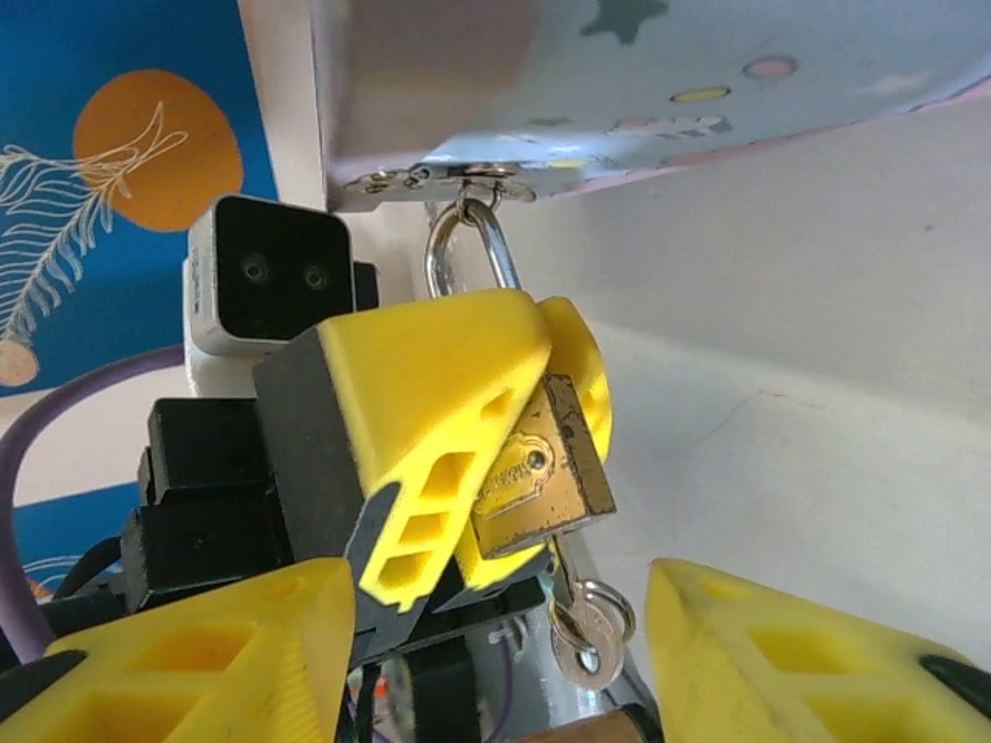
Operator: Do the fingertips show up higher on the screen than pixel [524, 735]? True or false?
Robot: True.
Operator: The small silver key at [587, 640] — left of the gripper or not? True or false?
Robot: false
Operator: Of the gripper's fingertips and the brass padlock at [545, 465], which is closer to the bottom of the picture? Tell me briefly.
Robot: The gripper's fingertips are closer to the bottom edge than the brass padlock at [545, 465].
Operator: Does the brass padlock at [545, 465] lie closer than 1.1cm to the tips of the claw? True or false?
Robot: false
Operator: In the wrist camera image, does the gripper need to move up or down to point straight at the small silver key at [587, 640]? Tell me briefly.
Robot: Down, toward the small silver key at [587, 640].
